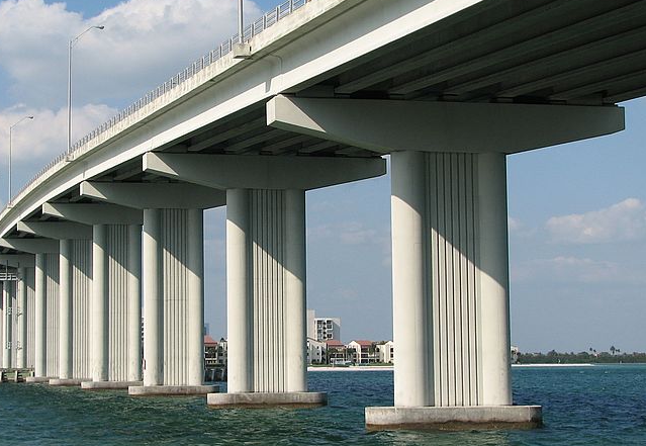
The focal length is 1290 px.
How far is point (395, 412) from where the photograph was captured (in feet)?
143

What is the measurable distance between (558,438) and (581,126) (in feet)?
37.0

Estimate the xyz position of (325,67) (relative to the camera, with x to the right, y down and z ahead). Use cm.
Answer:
(6, -493, 4092)

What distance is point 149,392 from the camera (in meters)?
72.4

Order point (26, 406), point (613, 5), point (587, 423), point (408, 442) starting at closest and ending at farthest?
point (613, 5) < point (408, 442) < point (587, 423) < point (26, 406)

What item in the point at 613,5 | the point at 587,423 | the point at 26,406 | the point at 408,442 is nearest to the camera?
the point at 613,5

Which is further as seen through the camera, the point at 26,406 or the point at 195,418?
the point at 26,406

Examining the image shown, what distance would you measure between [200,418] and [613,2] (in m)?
27.7

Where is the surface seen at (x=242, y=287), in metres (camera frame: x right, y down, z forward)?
(-3.74, 2.99, 59.73)

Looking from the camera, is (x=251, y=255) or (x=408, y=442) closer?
(x=408, y=442)

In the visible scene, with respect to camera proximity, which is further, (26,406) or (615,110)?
(26,406)

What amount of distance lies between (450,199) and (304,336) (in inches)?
675

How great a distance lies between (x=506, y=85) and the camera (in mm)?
44868

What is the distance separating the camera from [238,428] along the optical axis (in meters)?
47.9

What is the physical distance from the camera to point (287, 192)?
61122mm

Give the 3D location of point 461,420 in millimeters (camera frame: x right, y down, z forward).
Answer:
(4677, 6659, 43909)

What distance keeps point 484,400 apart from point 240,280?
18266 millimetres

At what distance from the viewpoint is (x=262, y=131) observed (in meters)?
56.3

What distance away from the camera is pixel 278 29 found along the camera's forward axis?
43.1 metres

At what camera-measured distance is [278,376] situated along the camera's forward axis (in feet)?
197

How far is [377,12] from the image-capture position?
37001 millimetres

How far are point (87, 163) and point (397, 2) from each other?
42437mm

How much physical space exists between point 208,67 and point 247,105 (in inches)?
134
